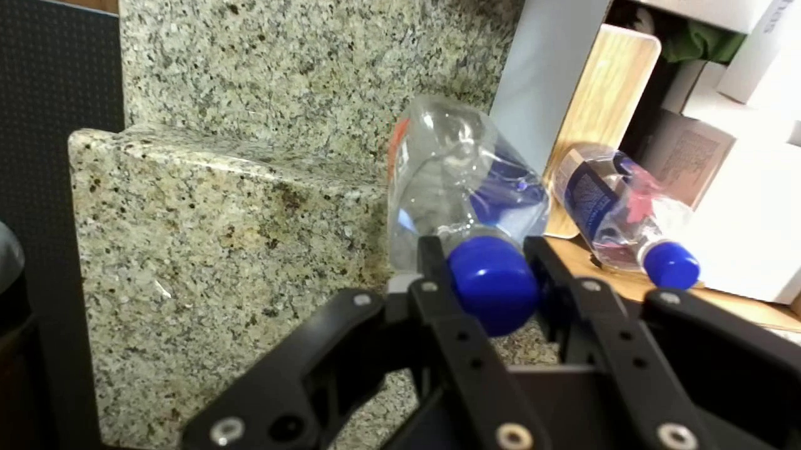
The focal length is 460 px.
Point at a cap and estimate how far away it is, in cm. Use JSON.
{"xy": [496, 288], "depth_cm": 14.1}
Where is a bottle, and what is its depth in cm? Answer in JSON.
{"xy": [629, 217], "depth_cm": 32.9}
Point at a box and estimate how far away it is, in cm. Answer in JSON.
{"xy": [760, 79], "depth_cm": 37.1}
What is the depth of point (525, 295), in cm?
14.3
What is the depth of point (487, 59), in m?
0.56
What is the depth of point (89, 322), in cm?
59.0
